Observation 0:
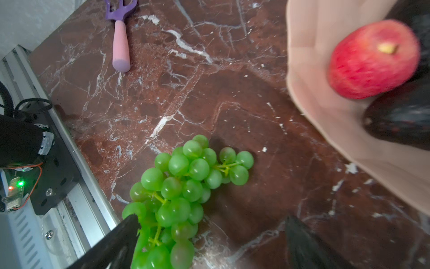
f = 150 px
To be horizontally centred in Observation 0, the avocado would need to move left.
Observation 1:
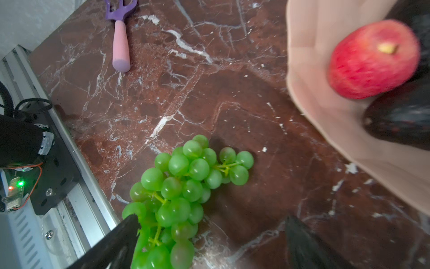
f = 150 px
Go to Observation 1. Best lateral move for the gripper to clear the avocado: left.
